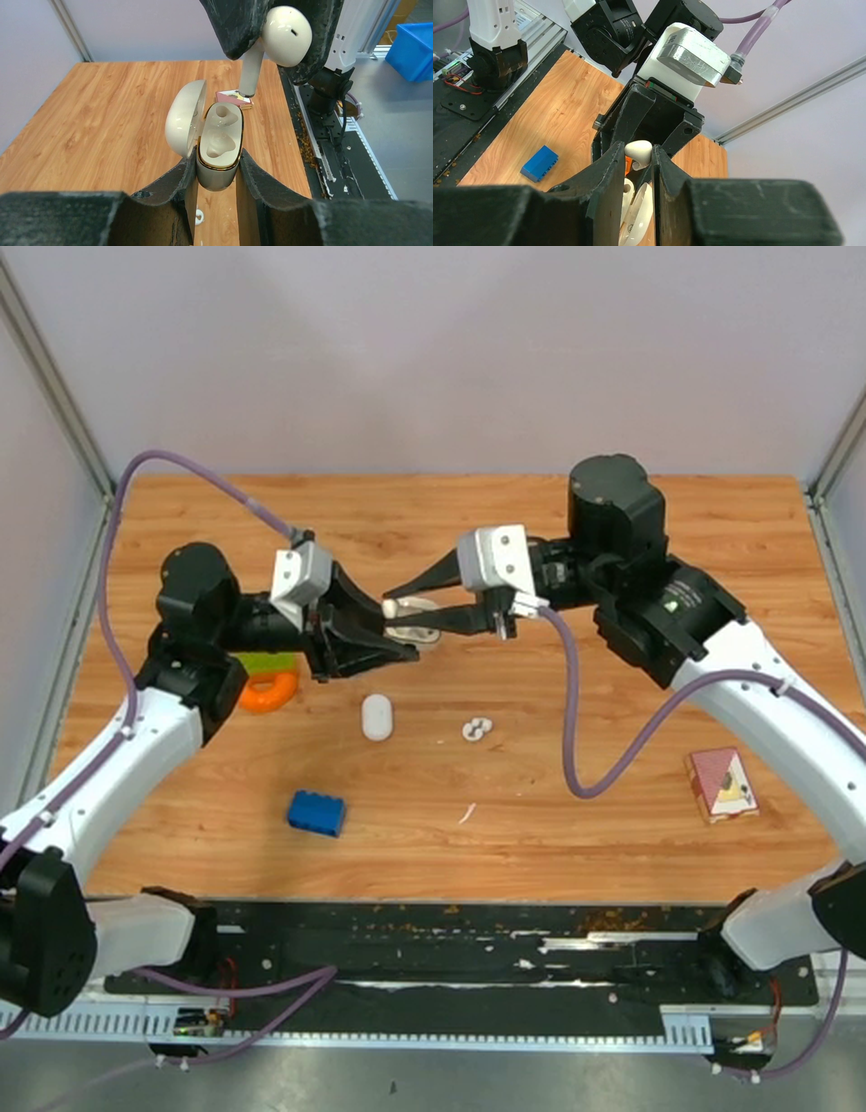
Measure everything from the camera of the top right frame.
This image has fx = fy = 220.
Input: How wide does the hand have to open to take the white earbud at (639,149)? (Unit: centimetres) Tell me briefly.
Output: 1.5 centimeters wide.
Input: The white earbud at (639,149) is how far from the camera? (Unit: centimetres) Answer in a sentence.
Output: That's 13.3 centimeters.
